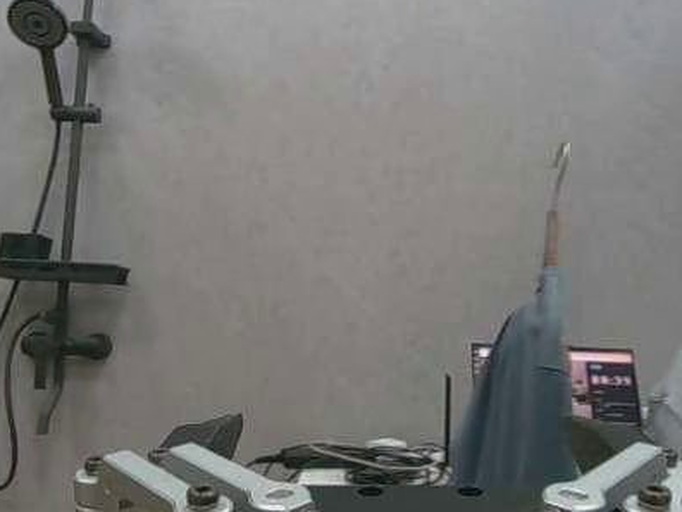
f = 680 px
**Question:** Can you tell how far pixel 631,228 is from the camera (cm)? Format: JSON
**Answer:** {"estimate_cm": 155.1}

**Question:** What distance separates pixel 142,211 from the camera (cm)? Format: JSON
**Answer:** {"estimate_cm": 156.8}

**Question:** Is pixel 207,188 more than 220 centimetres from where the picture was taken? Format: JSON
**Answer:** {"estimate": false}

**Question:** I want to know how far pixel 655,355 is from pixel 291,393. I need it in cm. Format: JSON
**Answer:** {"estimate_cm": 84.0}

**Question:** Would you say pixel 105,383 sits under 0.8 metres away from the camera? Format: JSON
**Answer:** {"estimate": false}

